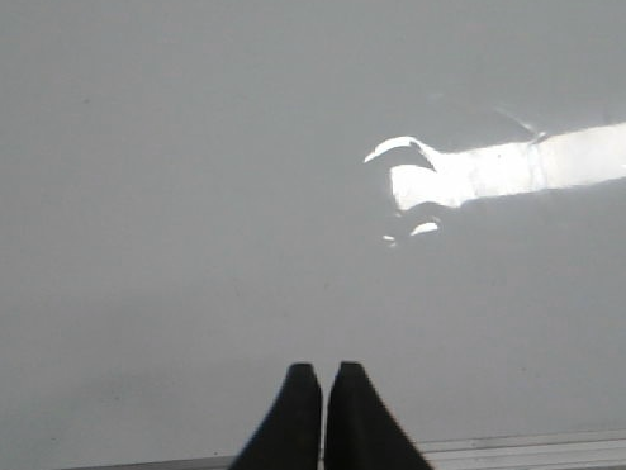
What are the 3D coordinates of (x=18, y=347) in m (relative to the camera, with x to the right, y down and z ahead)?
(-0.092, 0.035, 0.200)

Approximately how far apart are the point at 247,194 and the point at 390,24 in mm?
80

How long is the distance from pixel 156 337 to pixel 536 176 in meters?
0.129

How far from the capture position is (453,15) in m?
0.220

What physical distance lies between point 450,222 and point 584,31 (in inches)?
3.31

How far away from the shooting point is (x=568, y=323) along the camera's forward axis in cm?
18.1

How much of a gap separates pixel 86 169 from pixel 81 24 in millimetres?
60

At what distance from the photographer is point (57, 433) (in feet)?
0.610

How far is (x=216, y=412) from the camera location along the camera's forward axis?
0.183m

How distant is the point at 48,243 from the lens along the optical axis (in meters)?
0.206

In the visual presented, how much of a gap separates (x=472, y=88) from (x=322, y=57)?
0.053 metres

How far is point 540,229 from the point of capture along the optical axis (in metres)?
0.191

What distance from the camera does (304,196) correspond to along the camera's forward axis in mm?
204

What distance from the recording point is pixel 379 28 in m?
0.222

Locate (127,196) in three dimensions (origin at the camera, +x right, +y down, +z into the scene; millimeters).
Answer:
(-62, -13, 210)

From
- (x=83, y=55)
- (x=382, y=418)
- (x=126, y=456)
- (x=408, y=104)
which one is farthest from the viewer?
(x=83, y=55)

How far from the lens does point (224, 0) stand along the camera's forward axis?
233mm

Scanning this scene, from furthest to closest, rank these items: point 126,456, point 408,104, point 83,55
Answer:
point 83,55 → point 408,104 → point 126,456

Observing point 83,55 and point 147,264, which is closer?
point 147,264

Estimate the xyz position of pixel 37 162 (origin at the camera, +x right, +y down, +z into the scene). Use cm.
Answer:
(-9.4, -2.5, 21.7)

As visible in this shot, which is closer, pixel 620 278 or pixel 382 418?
pixel 382 418

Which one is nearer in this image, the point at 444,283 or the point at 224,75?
the point at 444,283

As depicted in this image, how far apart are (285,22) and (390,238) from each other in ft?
0.299
